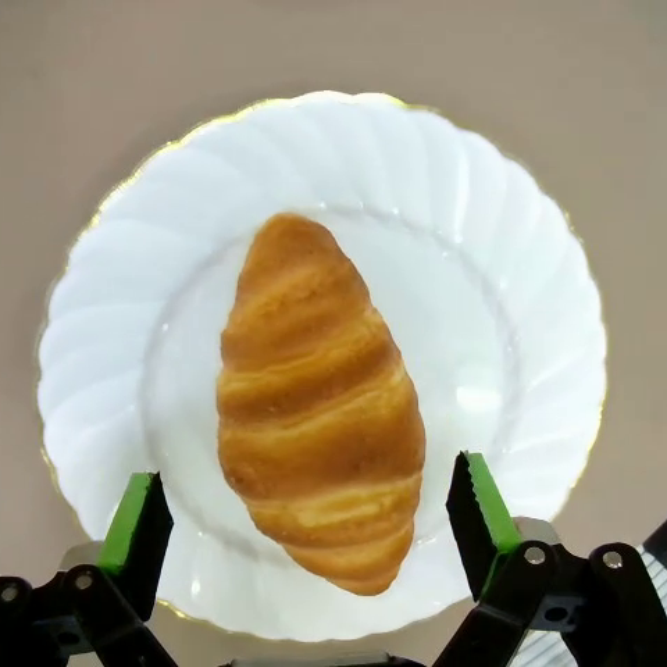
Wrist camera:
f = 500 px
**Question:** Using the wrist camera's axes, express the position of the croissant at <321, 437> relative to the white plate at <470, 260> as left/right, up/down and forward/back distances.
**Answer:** 0.057 meters to the left, 0.057 meters down, 0.024 meters back.

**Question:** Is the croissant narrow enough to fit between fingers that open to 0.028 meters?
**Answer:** No.

